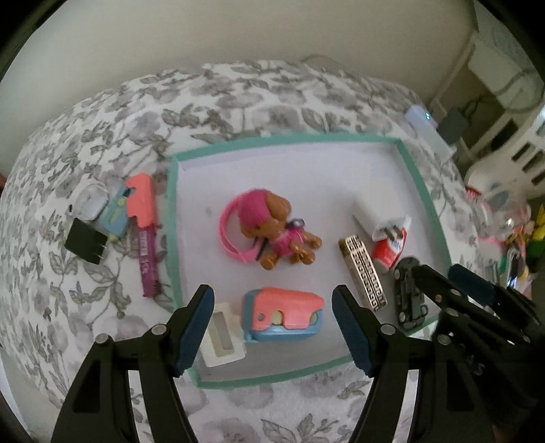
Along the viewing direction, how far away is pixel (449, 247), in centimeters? 21.4
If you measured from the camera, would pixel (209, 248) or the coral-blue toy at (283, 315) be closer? coral-blue toy at (283, 315)
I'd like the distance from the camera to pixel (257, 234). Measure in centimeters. 16.4
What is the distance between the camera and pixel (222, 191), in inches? 8.5
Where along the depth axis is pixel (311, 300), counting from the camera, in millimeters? 161
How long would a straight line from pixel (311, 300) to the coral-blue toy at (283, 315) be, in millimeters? 30
